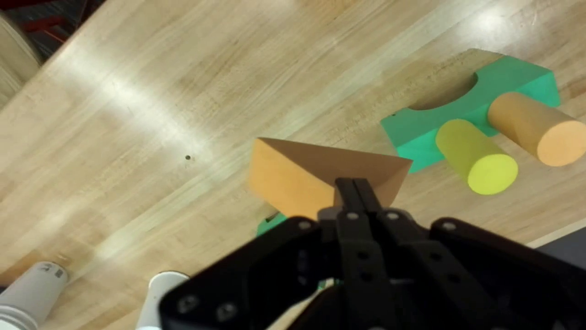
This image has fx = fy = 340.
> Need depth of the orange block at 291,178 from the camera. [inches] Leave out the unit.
7.8
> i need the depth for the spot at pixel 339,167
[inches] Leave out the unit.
7.9
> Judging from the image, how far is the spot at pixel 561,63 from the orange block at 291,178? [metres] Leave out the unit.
0.361
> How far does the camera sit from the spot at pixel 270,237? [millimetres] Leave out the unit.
111
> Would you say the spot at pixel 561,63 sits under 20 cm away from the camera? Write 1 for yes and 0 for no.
0
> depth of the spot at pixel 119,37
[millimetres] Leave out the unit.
363
